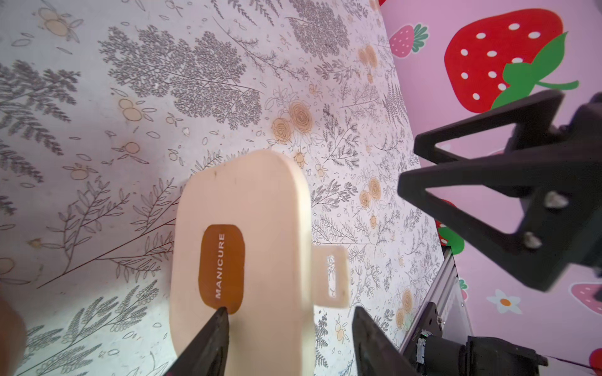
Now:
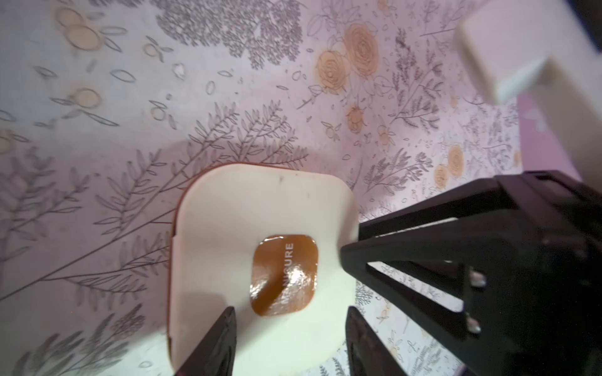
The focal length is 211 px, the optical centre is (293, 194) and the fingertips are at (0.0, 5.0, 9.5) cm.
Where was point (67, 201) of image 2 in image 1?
[115, 209]
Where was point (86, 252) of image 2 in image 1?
[124, 242]
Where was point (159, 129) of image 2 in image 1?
[173, 166]
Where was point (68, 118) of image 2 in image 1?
[120, 159]
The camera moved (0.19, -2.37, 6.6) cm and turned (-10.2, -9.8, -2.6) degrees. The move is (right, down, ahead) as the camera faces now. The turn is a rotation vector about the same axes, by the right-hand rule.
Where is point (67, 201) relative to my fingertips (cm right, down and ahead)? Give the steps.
In image 1: (115, 209)
Lens distortion: small
With the camera's turn undone = (115, 209) rotated by (10.2, 9.8, 2.6) degrees = (169, 165)
Shift in x = 169 − 67 = 102 px
Pixels from centre = 169 − 293 = -124 px
Depth = (focal length × move right − pixels from centre × move ahead) ÷ shift = (211 × 0.19 − (-124) × 6.6) ÷ 102 = (40.09 − (-818.4)) ÷ 102 = 858.49 ÷ 102 = 8.4 cm
Right of the camera = (x − centre x) × depth ÷ focal length = (67 − 293) × 8.4 ÷ 211 = -9.0 cm
Down from the camera = (y − centre y) × depth ÷ focal length = (201 − 194) × 8.4 ÷ 211 = 0.3 cm
From the fingertips = (right, down, depth) − fingertips = (-9.0, 0.3, 8.4) − (0.0, 5.0, 9.5) = (-9.0, -4.7, -1.1) cm
Between the fingers? no
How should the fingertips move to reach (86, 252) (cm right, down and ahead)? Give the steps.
In image 1: (124, 242)
Lens distortion: small
With the camera's turn undone = (124, 242) rotated by (10.2, 9.8, 2.6) degrees = (178, 195)
Shift in x = 178 − 86 = 92 px
Pixels from centre = 178 − 293 = -115 px
Depth = (focal length × move right − pixels from centre × move ahead) ÷ shift = (211 × 0.19 − (-115) × 6.6) ÷ 92 = (40.09 − (-759)) ÷ 92 = 799.09 ÷ 92 = 8.7 cm
Right of the camera ≈ -8.6 cm
Down from the camera ≈ 2.2 cm
From the fingertips = (right, down, depth) − fingertips = (-8.6, 2.2, 8.7) − (0.0, 5.0, 9.5) = (-8.6, -2.8, -0.8) cm
Between the fingers? no
